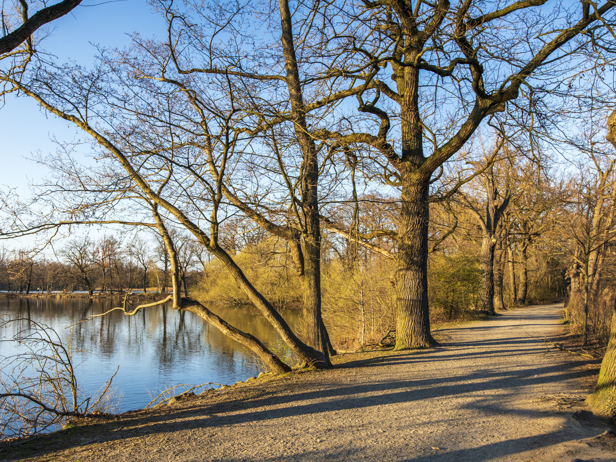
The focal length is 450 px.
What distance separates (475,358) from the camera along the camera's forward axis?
8848 millimetres

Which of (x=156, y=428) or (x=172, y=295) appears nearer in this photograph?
(x=156, y=428)

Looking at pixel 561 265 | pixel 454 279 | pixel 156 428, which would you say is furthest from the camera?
pixel 561 265

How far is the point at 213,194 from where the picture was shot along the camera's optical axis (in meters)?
7.35

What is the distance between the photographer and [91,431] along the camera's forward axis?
506 cm

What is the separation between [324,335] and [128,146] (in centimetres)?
539

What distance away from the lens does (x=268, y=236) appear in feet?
32.6

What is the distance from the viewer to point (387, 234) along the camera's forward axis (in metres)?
10.2

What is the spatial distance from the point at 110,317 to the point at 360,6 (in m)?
27.1

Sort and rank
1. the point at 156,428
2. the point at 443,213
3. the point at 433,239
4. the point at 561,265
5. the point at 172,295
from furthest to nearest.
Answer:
the point at 561,265, the point at 443,213, the point at 433,239, the point at 172,295, the point at 156,428

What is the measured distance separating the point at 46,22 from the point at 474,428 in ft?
21.5

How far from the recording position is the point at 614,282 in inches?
711

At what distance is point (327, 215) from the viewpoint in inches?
371

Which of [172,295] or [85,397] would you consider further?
[85,397]

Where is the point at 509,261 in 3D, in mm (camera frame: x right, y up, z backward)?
(12664, -1937, -28389)

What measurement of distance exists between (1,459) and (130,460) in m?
1.21

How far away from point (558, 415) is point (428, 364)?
10.0ft

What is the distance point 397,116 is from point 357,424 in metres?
6.84

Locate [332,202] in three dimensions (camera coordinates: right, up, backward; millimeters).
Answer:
(428, 512, -8003)

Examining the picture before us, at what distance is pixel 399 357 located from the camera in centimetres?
902

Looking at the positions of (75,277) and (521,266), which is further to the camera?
(521,266)

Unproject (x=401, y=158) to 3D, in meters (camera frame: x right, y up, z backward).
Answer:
(2.07, 1.60, -9.96)

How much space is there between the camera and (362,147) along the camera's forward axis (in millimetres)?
8679
